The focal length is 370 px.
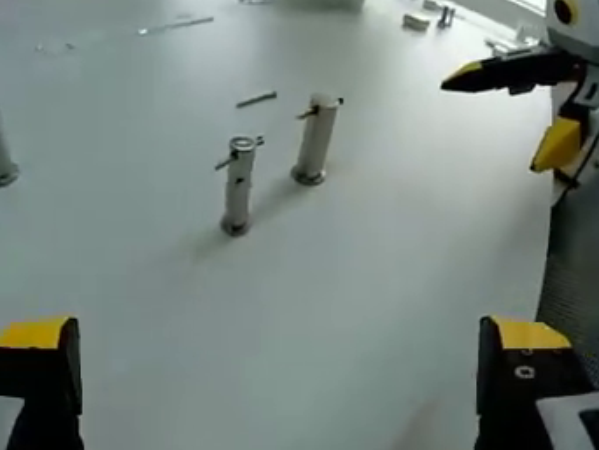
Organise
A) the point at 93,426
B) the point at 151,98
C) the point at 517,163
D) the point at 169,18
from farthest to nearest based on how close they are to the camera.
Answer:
the point at 169,18 → the point at 517,163 → the point at 151,98 → the point at 93,426

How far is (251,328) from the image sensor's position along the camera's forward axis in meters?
0.188

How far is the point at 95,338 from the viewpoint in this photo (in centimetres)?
16.1

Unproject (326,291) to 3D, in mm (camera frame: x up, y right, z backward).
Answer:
(-39, 16, -215)

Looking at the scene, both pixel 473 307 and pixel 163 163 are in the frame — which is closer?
pixel 473 307

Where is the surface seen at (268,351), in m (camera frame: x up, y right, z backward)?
(-0.065, -0.015, -0.182)

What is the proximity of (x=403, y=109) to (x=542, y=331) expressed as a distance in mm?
365

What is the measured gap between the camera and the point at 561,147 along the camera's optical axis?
0.210m

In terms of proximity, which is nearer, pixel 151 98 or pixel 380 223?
pixel 380 223

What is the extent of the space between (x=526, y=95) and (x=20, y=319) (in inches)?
31.86

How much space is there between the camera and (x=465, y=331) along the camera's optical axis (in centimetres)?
21.0

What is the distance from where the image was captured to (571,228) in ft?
0.958

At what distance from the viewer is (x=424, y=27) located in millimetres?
796

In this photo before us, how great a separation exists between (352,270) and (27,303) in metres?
0.193

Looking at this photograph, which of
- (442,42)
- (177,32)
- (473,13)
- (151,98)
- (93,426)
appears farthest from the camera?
(473,13)

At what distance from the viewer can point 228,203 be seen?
21.6 cm

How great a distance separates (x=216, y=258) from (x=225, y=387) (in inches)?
3.16

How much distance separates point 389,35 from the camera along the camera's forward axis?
672mm

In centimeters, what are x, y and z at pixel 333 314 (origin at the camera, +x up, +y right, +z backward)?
(-5.1, 1.9, -20.5)

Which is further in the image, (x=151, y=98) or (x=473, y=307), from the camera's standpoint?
(x=151, y=98)

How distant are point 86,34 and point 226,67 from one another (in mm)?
246

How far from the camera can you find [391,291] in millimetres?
224

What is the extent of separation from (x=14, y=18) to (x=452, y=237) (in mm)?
768
